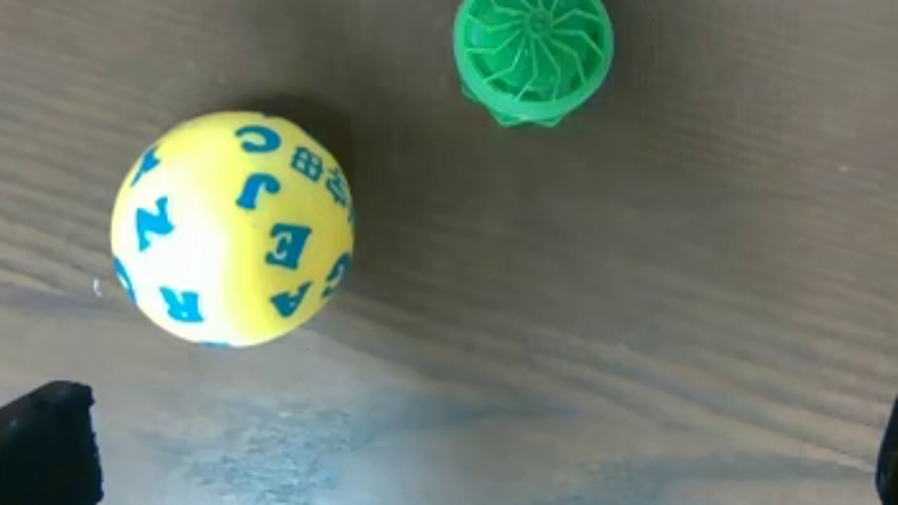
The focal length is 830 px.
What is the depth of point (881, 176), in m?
0.290
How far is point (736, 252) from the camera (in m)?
0.280
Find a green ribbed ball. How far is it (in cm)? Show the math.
Location: (533, 41)
Endpoints: (452, 45), (612, 45)
Size in pixels = 612 - 452 = 160 px
Actual size: about 5.1 cm
Distance = focal length * actual size / size in pixels = 830 * 5.1 / 160 = 26.5 cm
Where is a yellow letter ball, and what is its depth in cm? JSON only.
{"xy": [234, 227], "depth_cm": 20.5}
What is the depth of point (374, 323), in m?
0.265
